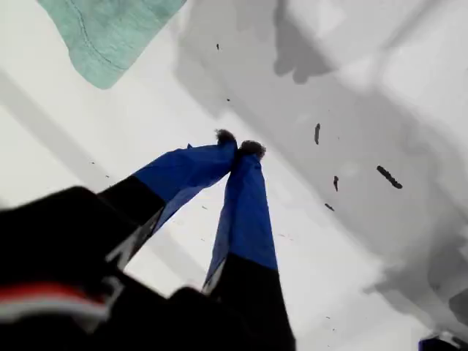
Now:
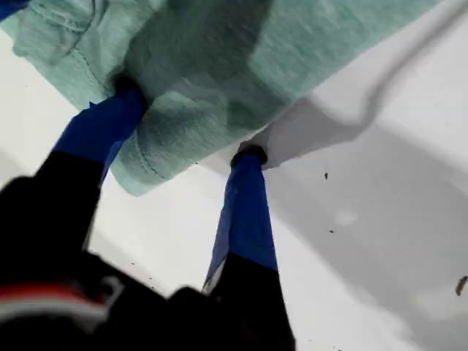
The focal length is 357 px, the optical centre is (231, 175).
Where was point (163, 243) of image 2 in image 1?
[130, 139]
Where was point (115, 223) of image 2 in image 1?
[91, 122]
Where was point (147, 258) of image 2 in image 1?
[118, 159]
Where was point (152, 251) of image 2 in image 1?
[121, 150]
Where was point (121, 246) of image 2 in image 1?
[97, 148]
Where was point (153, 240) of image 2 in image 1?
[122, 138]
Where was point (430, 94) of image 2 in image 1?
out of view
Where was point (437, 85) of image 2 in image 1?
out of view
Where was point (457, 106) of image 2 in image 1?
out of view
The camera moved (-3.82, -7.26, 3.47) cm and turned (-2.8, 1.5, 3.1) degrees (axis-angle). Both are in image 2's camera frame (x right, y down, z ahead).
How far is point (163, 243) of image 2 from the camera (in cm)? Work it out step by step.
In image 1: (130, 139)
Lens distortion: small
Without the rotation = (130, 139) rotated by (2.8, -1.5, -3.1) degrees = (117, 127)
Shift in y = 127 - 243 = -116 px
Pixels from centre = 127 - 175 = -48 px
Depth = (focal length × move down - pixels from centre × move ahead) / shift = (357 × (-7.26) - (-48) × 3.47) / (-116) = (-2591.82 - (-166.56)) / (-116) = -2425.26 / (-116) = 20.9 cm
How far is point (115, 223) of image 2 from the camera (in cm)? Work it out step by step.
In image 1: (91, 122)
Lens distortion: small
Without the rotation = (91, 122) rotated by (2.8, -1.5, -3.1) degrees = (76, 111)
Shift in y = 111 - 223 = -112 px
Pixels from centre = 111 - 175 = -64 px
Depth = (focal length × move down - pixels from centre × move ahead) / shift = (357 × (-7.26) - (-64) × 3.47) / (-112) = (-2591.82 - (-222.08)) / (-112) = -2369.74 / (-112) = 21.2 cm
